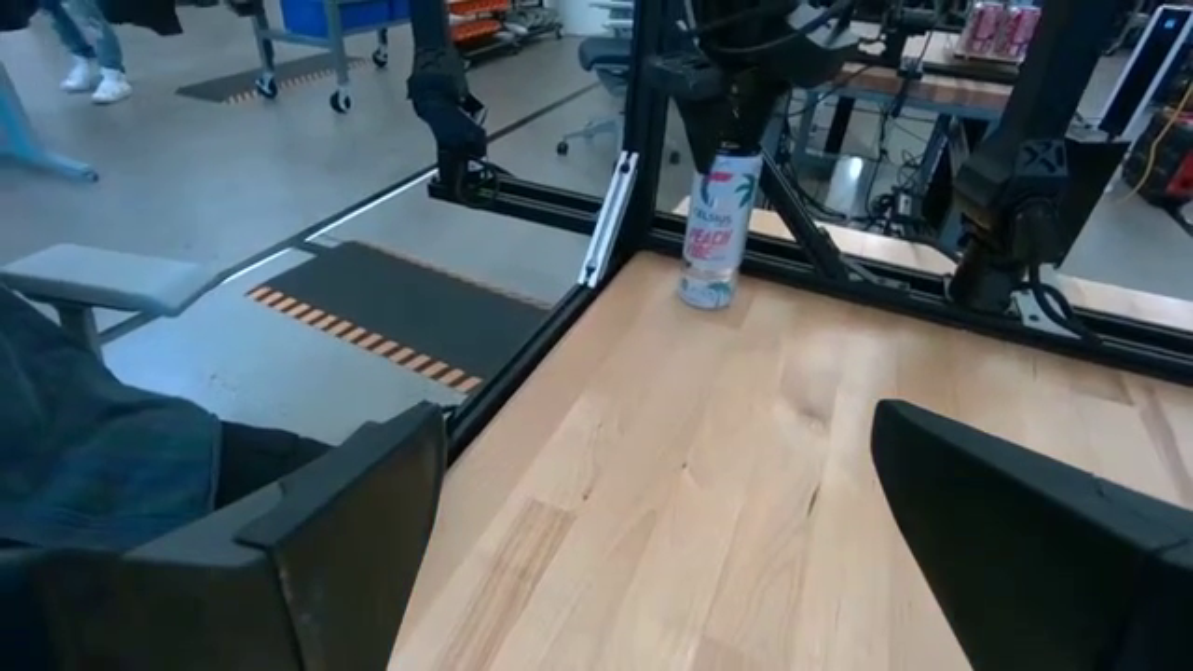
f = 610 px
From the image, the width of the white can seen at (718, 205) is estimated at 5 centimeters.
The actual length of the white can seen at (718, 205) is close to 15 centimeters.
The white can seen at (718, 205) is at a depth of 53 centimeters.
